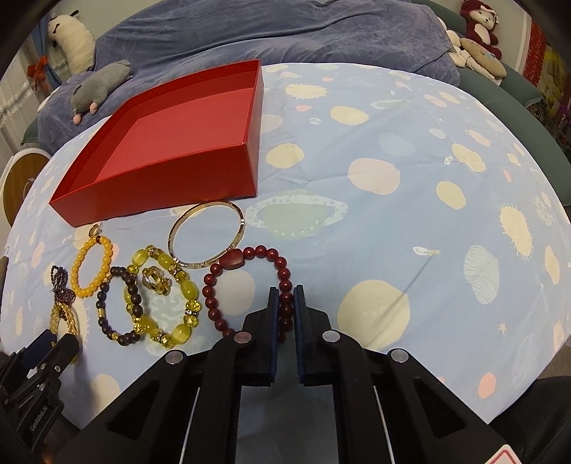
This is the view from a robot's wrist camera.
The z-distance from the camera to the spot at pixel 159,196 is 0.156 metres.
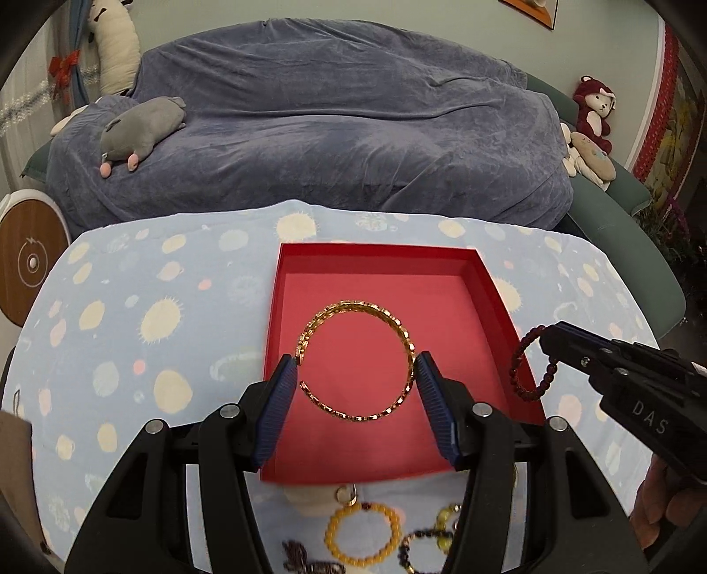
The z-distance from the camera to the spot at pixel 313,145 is 0.745 metres.
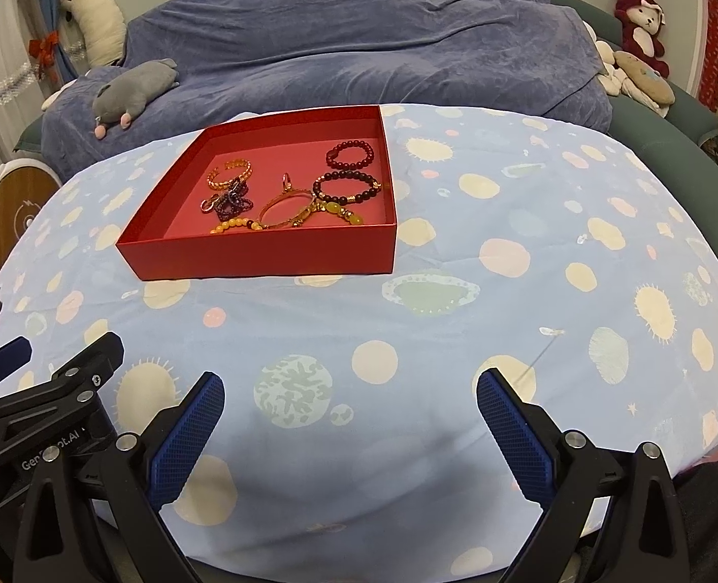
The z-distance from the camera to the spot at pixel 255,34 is 0.918 metres.
